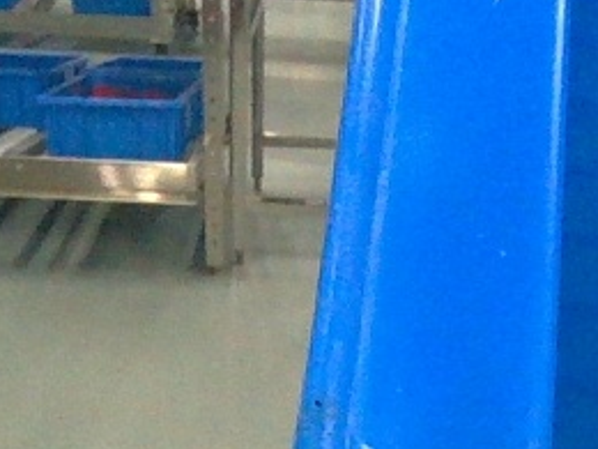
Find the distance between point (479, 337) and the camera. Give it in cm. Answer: 7.3 centimetres
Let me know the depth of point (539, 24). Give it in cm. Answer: 8.6 centimetres
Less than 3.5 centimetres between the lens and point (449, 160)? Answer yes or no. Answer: no
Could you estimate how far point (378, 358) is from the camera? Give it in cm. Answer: 7.2 centimetres
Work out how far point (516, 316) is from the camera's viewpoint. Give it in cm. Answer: 7.3 centimetres
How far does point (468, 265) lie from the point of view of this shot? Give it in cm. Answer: 7.5 centimetres
